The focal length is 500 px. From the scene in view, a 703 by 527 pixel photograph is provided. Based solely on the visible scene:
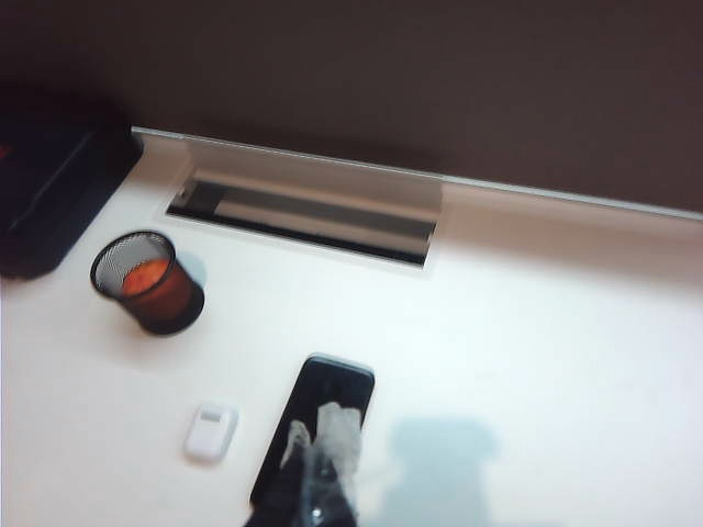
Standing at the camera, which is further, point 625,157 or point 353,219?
point 353,219

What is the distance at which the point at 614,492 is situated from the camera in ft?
1.465

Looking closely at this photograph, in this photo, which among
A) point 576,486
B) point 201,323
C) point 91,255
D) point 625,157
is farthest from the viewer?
point 91,255

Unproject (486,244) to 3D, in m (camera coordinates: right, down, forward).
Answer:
(0.158, -0.022, 0.614)

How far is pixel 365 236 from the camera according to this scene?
0.646 metres

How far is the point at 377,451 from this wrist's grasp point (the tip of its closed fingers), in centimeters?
42.7

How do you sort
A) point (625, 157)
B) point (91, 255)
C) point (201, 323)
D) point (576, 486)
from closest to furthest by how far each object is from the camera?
point (576, 486)
point (625, 157)
point (201, 323)
point (91, 255)

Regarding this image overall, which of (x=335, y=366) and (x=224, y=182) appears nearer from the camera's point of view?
(x=335, y=366)

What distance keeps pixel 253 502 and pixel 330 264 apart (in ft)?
0.919

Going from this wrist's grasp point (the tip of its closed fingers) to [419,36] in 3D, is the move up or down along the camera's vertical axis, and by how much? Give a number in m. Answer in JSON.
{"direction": "up", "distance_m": 0.252}

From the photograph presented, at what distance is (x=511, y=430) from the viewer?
488 mm

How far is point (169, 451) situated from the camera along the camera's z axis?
525 mm

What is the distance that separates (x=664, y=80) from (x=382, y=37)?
0.845 ft

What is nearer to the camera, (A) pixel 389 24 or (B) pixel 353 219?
(A) pixel 389 24

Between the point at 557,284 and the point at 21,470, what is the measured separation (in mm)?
621

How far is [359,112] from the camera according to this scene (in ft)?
1.943

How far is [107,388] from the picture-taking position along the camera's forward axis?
0.577 meters

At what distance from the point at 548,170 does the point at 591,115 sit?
9.3 cm

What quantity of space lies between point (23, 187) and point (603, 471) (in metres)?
0.751

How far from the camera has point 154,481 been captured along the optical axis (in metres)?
0.510

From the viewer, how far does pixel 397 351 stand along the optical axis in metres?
0.551

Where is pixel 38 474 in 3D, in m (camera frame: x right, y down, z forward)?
(-0.338, 0.226, 0.530)

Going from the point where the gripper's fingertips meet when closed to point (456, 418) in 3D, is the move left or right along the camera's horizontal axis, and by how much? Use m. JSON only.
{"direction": "right", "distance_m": 0.108}

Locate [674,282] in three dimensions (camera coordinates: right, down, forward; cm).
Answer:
(34.8, 2.3, 55.1)

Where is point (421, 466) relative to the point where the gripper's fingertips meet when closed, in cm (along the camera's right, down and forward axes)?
(7.0, 15.9, 38.6)

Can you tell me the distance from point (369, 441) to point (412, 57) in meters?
0.387

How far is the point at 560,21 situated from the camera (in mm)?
425
